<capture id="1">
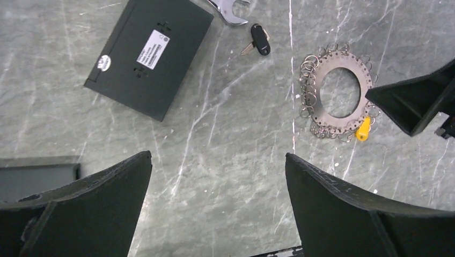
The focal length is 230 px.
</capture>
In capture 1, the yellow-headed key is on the right.
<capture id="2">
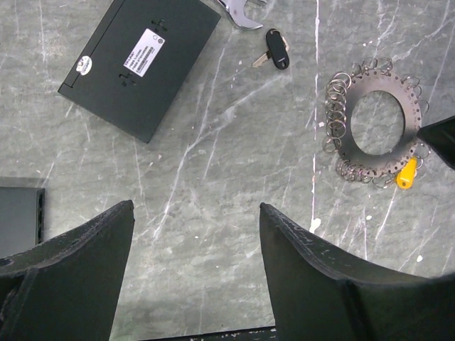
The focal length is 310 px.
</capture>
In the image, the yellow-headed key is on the right.
